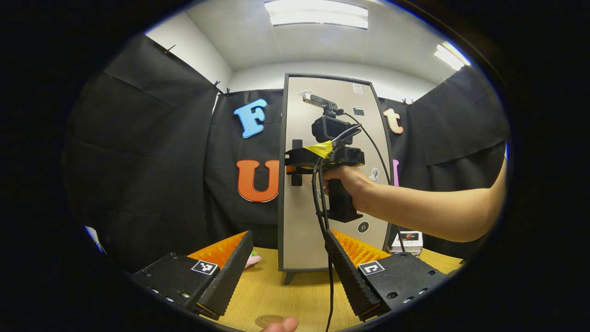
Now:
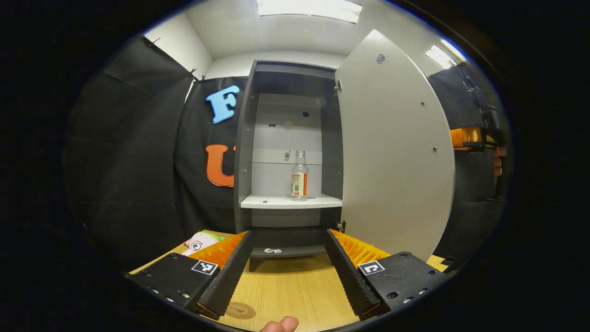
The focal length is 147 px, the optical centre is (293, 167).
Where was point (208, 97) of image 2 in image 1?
[235, 111]
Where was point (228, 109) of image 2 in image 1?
[257, 123]
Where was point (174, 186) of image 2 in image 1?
[202, 200]
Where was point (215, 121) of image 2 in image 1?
[244, 135]
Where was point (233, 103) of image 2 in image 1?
[262, 117]
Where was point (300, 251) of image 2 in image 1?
hidden
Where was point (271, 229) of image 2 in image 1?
hidden
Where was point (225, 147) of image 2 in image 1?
[256, 163]
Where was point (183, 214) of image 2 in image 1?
[211, 228]
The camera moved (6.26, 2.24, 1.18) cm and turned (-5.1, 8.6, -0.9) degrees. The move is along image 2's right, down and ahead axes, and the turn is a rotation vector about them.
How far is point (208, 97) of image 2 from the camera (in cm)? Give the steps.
In image 1: (235, 111)
Lens distortion: too large to triangulate
Depth ≈ 81.7 cm
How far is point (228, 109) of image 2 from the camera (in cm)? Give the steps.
In image 1: (257, 123)
Lens distortion: too large to triangulate
Depth ≈ 84.2 cm
